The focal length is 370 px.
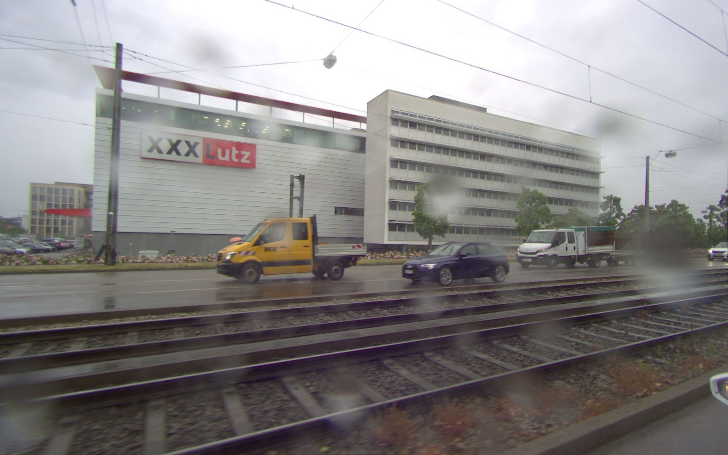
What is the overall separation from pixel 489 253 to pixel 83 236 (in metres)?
80.4

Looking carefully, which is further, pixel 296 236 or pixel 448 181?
pixel 448 181

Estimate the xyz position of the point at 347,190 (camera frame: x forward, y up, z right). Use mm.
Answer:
(77192, 7929, -4046)

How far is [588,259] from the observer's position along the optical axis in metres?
23.0

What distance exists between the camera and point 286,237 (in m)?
13.9

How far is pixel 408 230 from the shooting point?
64.1 m

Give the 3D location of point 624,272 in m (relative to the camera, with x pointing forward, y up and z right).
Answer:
(16.03, -1.75, 11.07)

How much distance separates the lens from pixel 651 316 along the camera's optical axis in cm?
780

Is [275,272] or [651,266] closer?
[275,272]

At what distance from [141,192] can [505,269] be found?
62759mm

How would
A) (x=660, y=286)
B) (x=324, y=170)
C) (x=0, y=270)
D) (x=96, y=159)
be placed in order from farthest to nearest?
1. (x=324, y=170)
2. (x=96, y=159)
3. (x=0, y=270)
4. (x=660, y=286)

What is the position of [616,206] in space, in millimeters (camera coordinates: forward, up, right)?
(43057, 2659, 28820)

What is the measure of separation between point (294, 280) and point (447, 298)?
6.07 meters

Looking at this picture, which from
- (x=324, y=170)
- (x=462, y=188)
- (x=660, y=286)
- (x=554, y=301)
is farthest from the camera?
(x=324, y=170)

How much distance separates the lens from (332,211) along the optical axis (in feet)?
248

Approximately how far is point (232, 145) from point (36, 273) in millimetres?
54797

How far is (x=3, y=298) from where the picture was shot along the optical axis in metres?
8.75

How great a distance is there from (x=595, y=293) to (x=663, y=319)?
2651 millimetres

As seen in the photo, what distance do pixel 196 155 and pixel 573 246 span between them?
60.2 m

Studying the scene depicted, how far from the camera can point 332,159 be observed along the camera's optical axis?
7559 centimetres

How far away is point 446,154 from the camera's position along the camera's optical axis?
67.8 m

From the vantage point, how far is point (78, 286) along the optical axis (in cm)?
1100
